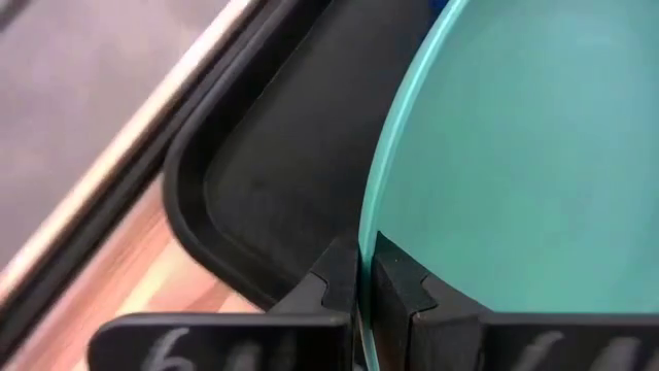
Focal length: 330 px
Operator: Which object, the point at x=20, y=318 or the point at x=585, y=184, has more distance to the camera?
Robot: The point at x=20, y=318.
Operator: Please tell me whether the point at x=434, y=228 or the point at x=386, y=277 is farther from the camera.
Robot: The point at x=434, y=228.
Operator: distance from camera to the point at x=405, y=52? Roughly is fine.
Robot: About 251 mm.
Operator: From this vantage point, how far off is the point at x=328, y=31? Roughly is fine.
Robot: About 253 mm.
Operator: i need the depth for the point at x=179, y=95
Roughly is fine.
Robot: About 228 mm.
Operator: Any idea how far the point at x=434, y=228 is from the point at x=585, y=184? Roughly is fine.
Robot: About 61 mm.
